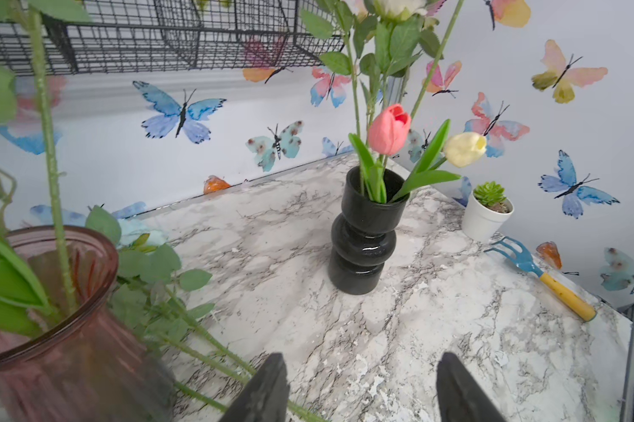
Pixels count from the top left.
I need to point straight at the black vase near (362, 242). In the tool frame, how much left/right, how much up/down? 0.008 m right / 0.147 m down
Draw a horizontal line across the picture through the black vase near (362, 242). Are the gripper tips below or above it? below
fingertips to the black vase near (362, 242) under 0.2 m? nope
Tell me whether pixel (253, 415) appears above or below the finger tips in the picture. below
